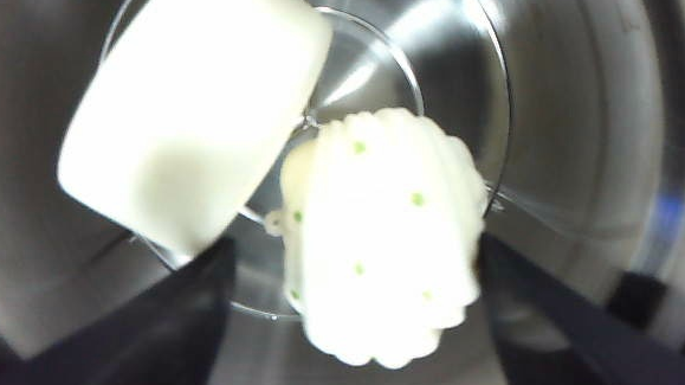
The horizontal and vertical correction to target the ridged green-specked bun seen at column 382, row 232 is 4 mm to the right and 12 mm up.
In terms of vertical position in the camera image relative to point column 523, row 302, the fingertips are further up.
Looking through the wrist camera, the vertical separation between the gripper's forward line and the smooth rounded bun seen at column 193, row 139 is 32 mm up.
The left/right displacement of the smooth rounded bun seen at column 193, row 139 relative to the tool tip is 32 mm to the left.
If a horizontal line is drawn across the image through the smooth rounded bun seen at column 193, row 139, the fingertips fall below it.
